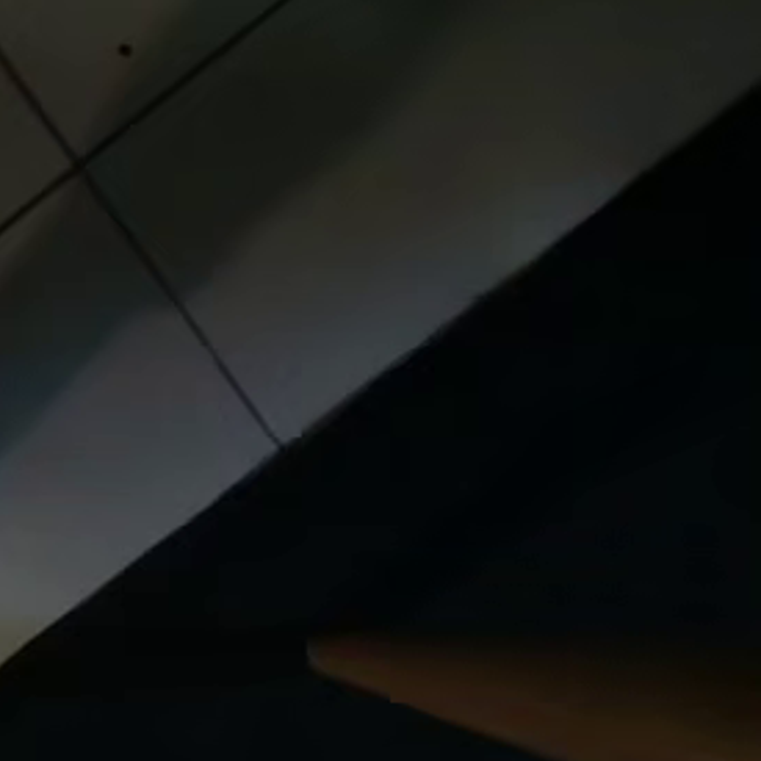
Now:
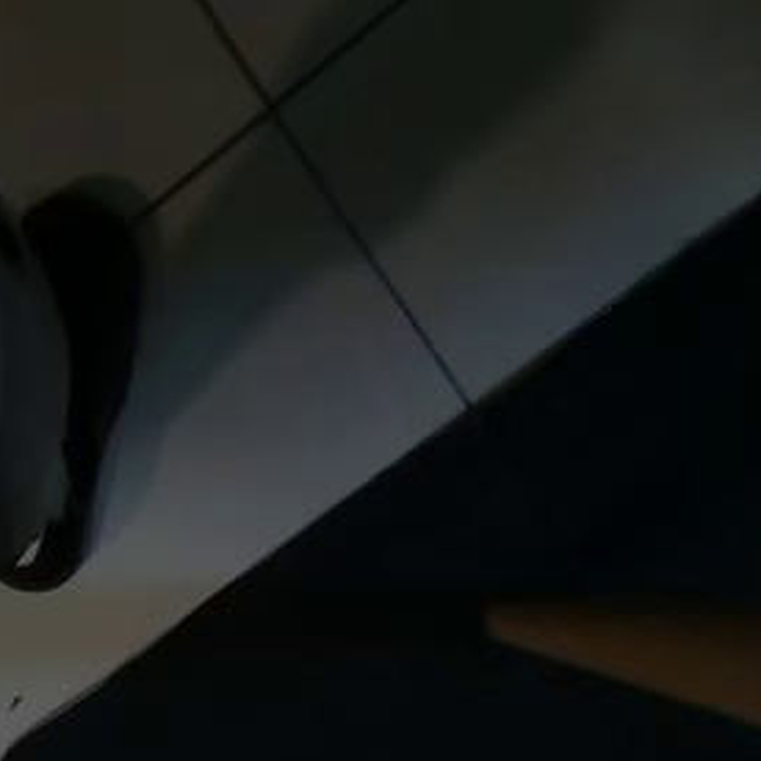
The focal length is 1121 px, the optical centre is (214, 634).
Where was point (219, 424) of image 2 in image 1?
[39, 467]
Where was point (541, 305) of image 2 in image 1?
[344, 353]
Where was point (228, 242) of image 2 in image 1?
[41, 291]
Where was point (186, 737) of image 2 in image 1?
out of view
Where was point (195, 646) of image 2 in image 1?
[22, 685]
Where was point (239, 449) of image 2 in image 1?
[59, 491]
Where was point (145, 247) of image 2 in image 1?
out of view
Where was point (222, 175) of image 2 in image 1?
[33, 227]
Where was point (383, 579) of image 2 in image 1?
[206, 616]
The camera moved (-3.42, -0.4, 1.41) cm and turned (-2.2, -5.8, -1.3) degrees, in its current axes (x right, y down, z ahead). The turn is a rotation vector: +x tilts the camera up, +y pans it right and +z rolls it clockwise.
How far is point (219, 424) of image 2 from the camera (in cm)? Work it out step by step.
Same point in image 1: (39, 467)
Lens distortion: small
Without the rotation = (39, 467) rotated by (2.2, 5.8, 1.3) degrees = (157, 422)
Parallax in x = 157 − 219 = -62 px
Pixels from centre = 157 − 214 = -57 px
Depth = (focal length × move right − pixels from centre × move ahead) / parallax = (1121 × (-3.42) − (-57) × 1.41) / (-62) = (-3833.82 − (-80.37)) / (-62) = -3753.45 / (-62) = 60.5 cm
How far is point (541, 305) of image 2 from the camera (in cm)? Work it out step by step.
Same point in image 1: (344, 353)
Lens distortion: small
Without the rotation = (344, 353) rotated by (2.2, 5.8, 1.3) degrees = (470, 306)
Parallax in x = 470 − 541 = -71 px
Pixels from centre = 470 − 214 = 256 px
Depth = (focal length × move right − pixels from centre × move ahead) / parallax = (1121 × (-3.42) − 256 × 1.41) / (-71) = (-3833.82 − 360.96) / (-71) = -4194.78 / (-71) = 59.1 cm
